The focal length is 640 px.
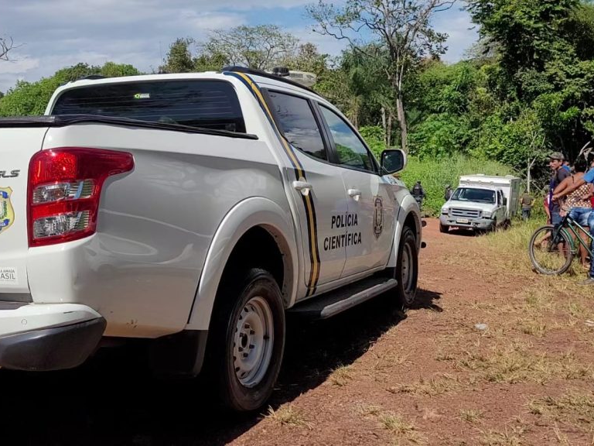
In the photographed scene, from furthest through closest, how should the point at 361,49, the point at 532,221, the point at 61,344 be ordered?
the point at 361,49 → the point at 532,221 → the point at 61,344

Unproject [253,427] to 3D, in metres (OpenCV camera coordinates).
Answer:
(-0.24, 1.13, 3.58)

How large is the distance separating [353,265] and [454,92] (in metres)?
33.4

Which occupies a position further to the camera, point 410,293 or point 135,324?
point 410,293

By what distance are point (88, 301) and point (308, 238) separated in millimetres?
1868

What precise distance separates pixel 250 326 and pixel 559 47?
89.4 ft

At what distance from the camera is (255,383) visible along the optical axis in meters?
3.66

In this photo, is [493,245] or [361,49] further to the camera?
[361,49]

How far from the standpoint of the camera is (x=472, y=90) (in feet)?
118

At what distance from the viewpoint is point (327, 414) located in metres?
3.80

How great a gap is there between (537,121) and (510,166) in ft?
7.09

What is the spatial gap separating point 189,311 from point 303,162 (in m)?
1.61

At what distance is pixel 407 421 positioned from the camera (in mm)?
3705

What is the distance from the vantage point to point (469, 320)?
20.7 feet

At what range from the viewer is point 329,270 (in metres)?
4.60

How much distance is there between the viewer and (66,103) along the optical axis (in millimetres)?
4842

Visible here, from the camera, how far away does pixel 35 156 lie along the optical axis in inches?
98.9

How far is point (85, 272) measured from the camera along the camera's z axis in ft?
8.25

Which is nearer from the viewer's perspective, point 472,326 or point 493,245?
point 472,326

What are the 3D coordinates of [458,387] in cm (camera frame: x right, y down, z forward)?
(109, 111, 430)

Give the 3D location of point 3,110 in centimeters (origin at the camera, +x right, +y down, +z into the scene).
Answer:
(-1652, -634, 3698)

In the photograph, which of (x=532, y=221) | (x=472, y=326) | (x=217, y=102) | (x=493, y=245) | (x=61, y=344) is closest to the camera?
(x=61, y=344)

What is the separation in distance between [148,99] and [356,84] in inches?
1470
